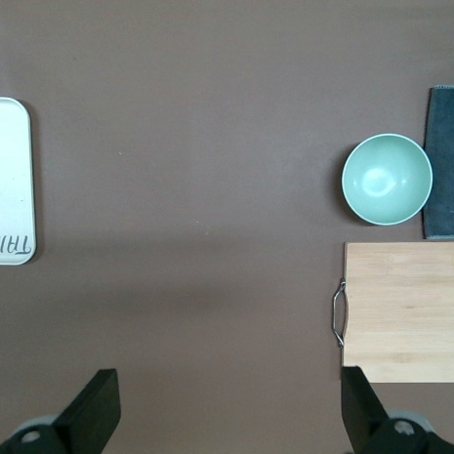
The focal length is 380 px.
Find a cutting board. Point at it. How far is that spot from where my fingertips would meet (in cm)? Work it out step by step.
Where the fingertips would meet: at (231, 373), depth ≈ 16.4 cm
Cutting board: at (417, 322), depth ≈ 61.5 cm
Forward = object depth - fingertip depth = 61.5 - 16.4 = 45.1 cm
Right of the fingertips ≈ 27.5 cm
Down from the fingertips ≈ 8.2 cm
Distance = √(forward² + right² + down²) = √(45.1² + 27.5² + 8.2²) = 53.5 cm
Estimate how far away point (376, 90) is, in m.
0.582
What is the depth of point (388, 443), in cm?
9.8
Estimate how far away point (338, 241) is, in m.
0.610
